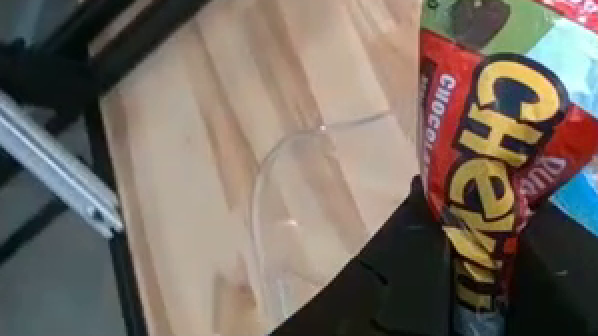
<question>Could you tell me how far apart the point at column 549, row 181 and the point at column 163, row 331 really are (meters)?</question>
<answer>0.42</answer>
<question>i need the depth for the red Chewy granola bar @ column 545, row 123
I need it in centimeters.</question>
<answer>8</answer>
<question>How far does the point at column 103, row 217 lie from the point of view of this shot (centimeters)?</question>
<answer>51</answer>
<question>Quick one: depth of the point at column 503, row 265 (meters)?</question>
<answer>0.08</answer>
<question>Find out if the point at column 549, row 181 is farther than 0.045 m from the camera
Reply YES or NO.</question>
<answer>YES</answer>
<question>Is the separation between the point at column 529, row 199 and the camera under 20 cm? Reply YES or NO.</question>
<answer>YES</answer>
